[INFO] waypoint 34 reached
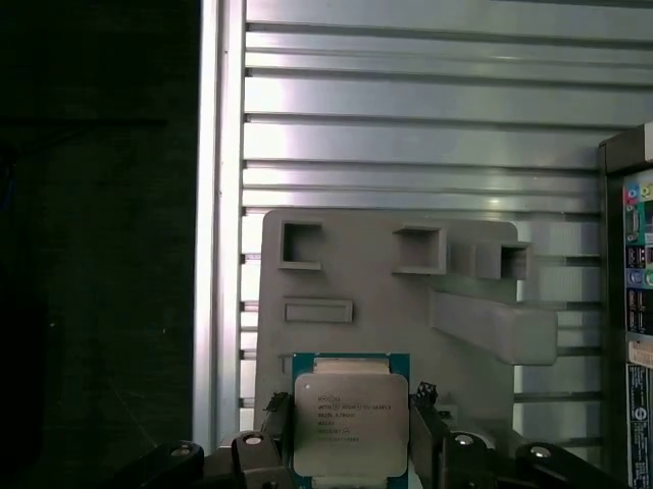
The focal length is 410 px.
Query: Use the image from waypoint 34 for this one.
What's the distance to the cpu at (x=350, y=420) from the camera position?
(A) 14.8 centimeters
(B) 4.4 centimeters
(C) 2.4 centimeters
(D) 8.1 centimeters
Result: (A)
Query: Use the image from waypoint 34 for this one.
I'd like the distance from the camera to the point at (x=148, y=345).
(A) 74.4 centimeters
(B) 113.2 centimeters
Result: (B)
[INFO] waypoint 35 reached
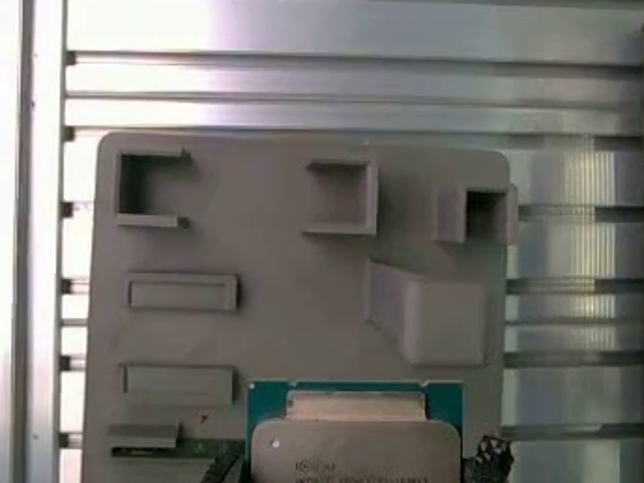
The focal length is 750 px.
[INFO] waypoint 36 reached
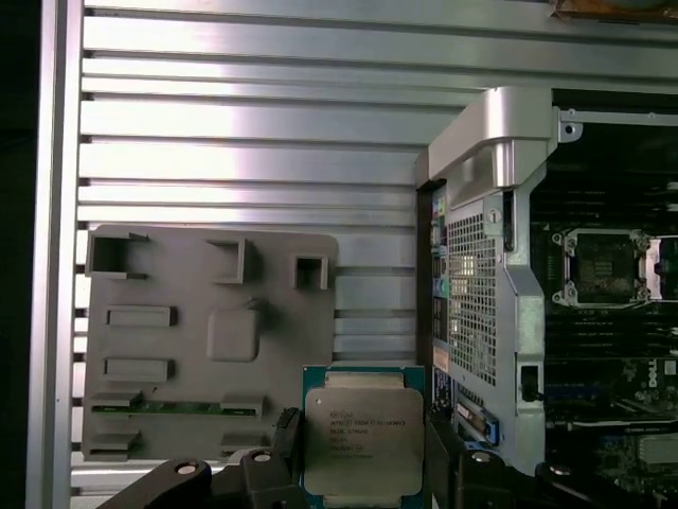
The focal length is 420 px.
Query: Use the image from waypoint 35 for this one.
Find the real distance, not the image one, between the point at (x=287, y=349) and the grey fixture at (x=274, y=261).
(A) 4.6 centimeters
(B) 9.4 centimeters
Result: (A)
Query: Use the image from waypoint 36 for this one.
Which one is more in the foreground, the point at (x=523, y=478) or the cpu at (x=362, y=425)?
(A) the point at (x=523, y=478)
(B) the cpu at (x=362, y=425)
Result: (A)
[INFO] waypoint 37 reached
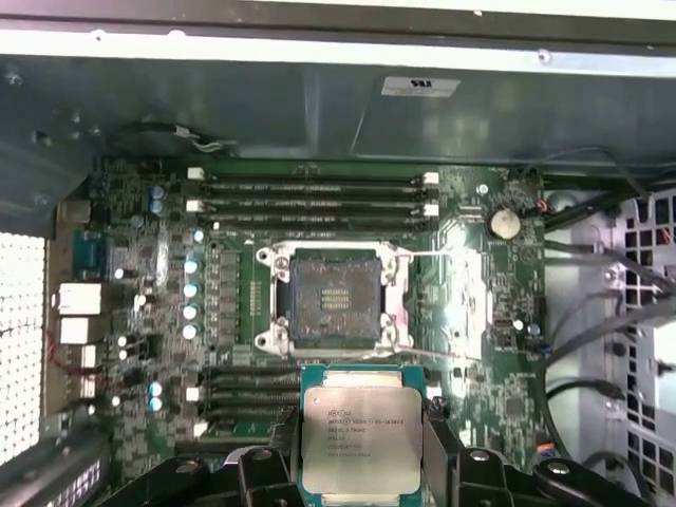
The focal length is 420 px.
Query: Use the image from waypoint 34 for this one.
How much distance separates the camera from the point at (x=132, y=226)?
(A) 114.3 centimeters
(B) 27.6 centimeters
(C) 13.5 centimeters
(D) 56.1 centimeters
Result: (A)
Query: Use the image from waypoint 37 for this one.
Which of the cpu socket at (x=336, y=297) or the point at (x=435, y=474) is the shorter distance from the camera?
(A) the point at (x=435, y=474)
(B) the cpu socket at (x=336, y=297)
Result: (A)
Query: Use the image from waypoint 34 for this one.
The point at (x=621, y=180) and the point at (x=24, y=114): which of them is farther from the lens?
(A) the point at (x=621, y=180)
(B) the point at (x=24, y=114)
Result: (B)
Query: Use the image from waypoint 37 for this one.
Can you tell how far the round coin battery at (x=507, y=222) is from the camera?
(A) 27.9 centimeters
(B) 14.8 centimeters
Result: (A)
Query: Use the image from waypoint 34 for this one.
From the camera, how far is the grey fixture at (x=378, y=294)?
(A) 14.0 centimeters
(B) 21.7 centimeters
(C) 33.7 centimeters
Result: (C)
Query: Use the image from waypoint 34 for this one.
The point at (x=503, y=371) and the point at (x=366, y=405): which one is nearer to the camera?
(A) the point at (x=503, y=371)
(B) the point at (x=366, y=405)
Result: (B)
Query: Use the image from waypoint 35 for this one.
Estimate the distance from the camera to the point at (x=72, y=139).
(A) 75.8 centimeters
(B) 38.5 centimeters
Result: (B)
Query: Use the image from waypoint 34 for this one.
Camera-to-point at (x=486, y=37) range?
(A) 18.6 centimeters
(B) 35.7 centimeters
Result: (B)
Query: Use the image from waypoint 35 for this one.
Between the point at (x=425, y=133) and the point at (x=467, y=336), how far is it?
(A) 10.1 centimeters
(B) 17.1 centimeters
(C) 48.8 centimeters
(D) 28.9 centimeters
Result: (B)
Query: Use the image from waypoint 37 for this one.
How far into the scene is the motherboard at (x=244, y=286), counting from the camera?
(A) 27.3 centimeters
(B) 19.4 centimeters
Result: (A)
